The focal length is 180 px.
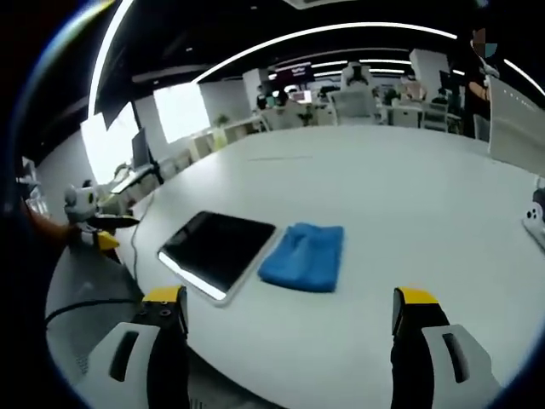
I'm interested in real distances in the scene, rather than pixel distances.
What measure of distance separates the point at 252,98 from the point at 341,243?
6.513m

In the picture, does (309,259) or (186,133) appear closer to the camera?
(309,259)

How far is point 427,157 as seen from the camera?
1.396 feet

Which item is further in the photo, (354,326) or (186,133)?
(186,133)

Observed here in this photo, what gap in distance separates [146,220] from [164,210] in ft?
0.267

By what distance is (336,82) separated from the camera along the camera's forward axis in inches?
180.53

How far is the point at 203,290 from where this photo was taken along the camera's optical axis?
0.216 meters

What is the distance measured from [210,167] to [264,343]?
763 mm

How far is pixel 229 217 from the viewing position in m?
0.357

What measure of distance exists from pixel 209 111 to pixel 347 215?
5826 millimetres

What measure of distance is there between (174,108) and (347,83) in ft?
14.947

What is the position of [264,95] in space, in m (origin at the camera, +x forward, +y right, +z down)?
(3.585, -0.402, -2.664)

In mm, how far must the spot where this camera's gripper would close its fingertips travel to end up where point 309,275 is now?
76

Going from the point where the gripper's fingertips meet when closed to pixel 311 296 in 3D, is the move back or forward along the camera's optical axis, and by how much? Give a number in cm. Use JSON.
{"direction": "forward", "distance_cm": 6.1}

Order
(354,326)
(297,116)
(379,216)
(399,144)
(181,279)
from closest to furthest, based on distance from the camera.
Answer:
(354,326) → (181,279) → (379,216) → (399,144) → (297,116)

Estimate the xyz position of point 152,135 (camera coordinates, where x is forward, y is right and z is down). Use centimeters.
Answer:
(353.9, -342.4, -195.3)

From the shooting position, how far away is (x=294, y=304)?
0.604 ft

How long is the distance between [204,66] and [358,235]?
575.9 centimetres

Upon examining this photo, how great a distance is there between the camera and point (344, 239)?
0.825ft

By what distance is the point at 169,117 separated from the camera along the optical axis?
378.9 centimetres

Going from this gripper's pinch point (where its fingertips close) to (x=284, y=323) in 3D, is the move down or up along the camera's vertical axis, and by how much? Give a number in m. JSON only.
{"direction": "down", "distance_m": 0.069}

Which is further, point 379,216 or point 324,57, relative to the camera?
point 324,57

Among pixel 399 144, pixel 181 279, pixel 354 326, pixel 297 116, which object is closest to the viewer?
pixel 354 326

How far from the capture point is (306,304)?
18.2 centimetres

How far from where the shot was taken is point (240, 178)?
0.543 metres

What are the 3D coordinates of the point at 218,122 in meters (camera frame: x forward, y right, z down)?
(3.743, -1.506, -2.067)

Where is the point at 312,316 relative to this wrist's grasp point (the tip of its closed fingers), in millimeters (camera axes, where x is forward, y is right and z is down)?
(39, 22, 61)
